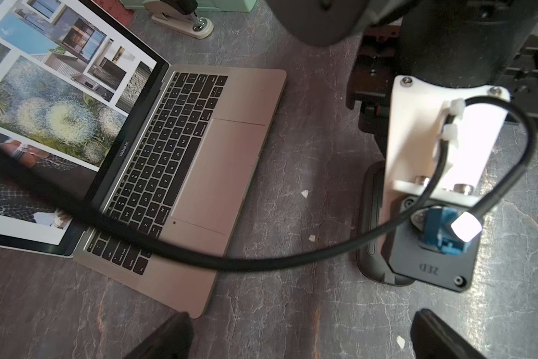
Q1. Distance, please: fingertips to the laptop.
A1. It's 37.2 centimetres.

